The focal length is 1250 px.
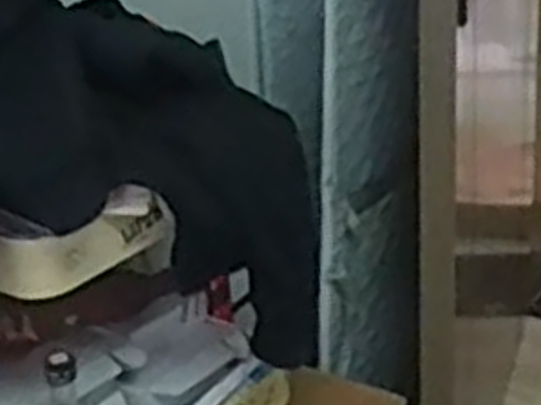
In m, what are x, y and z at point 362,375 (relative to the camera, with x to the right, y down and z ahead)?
(0.128, 0.239, 1.753)

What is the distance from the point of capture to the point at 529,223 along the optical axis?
230.5 cm

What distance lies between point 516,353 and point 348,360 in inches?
20.20

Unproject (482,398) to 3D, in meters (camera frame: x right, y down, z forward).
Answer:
(0.336, 0.310, 2.009)

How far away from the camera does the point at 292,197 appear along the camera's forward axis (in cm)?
123.7

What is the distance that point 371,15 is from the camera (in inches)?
62.49

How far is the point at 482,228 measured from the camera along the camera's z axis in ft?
7.302

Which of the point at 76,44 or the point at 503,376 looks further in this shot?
the point at 503,376

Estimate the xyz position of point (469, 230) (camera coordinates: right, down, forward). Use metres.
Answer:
(0.350, 0.049, 2.208)

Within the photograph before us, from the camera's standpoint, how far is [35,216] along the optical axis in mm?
1118

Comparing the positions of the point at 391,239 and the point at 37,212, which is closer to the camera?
the point at 37,212

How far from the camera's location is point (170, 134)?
1155mm

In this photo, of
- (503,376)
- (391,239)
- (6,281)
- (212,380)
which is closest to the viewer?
(6,281)

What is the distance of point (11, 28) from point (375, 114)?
1.922 ft

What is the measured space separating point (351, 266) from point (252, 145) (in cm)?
52.9

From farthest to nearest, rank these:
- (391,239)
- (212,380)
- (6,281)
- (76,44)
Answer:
(391,239)
(212,380)
(76,44)
(6,281)

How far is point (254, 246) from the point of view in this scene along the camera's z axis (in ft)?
4.076

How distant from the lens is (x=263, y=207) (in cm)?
122.7

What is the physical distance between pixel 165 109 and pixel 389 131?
0.547 meters

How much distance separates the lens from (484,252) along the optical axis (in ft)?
7.338

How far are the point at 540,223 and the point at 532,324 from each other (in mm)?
230

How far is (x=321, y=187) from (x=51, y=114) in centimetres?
51.6
